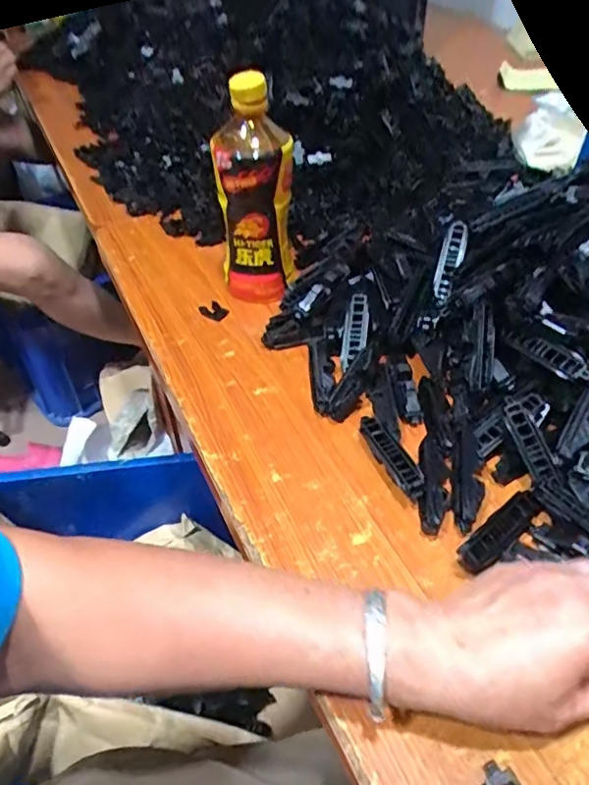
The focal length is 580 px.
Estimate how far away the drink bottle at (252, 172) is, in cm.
53.0
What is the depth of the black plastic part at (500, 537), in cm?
38.0
